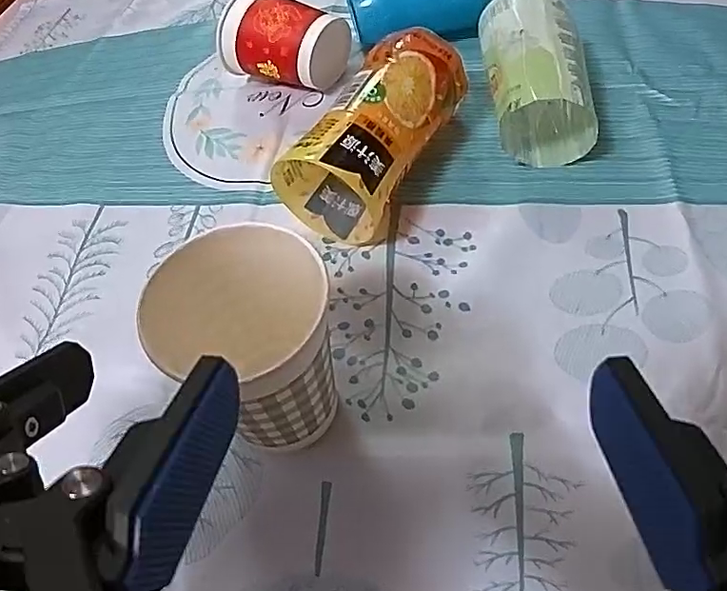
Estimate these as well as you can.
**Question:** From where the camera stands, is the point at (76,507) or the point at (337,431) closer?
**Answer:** The point at (76,507)

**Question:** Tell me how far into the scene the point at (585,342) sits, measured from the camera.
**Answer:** Approx. 264 mm

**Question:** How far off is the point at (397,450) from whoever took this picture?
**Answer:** Approx. 255 mm

